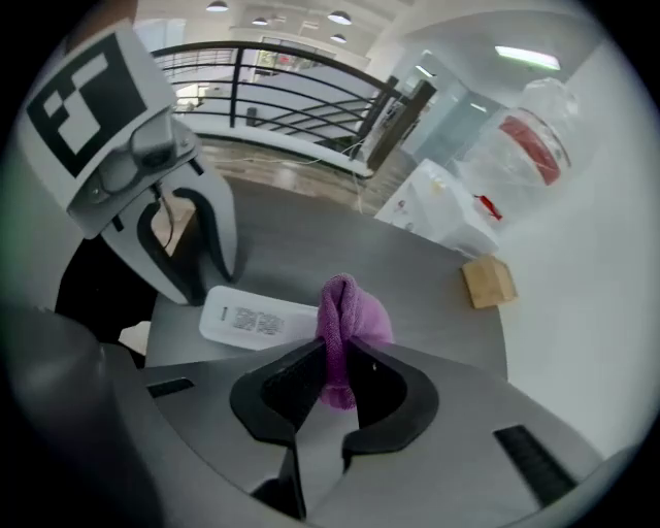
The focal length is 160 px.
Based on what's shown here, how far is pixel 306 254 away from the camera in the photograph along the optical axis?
194mm

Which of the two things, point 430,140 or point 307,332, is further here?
point 430,140

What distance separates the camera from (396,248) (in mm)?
270

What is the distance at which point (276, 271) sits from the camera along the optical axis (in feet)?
0.556

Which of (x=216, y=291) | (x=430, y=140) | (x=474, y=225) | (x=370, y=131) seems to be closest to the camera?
(x=216, y=291)

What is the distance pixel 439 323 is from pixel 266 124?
231.2cm

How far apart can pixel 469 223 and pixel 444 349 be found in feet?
0.968

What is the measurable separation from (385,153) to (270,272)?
6.360 ft

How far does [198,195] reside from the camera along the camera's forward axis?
3.48 inches

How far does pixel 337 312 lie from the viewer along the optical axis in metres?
0.106

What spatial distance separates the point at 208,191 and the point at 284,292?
0.390 ft

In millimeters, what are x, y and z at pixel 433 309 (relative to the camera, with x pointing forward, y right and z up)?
(242, 173, -87)

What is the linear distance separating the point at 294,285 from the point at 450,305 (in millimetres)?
300

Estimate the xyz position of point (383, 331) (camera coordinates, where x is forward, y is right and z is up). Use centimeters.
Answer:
(11.5, 3.8, -5.7)

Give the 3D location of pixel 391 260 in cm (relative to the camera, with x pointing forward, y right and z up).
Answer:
(25.0, 9.2, 0.0)

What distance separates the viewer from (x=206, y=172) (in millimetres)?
86

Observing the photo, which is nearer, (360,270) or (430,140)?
(360,270)

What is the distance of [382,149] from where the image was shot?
4.882 feet

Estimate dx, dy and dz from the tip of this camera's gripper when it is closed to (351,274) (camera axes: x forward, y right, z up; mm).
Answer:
(100, 28, 34)

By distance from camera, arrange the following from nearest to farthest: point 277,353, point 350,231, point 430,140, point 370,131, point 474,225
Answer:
point 277,353 → point 350,231 → point 474,225 → point 370,131 → point 430,140

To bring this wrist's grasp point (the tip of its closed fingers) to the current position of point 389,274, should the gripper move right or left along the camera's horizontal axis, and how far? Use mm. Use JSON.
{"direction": "right", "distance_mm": 90}

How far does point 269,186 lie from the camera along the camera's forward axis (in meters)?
0.219

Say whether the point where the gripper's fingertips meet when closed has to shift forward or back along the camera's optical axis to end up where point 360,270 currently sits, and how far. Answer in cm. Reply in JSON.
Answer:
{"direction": "forward", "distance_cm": 10.9}

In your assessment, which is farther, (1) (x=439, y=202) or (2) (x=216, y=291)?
(1) (x=439, y=202)

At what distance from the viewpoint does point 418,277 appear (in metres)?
0.259

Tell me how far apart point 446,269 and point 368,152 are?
192.2cm

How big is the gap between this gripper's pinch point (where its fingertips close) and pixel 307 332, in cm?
3.8
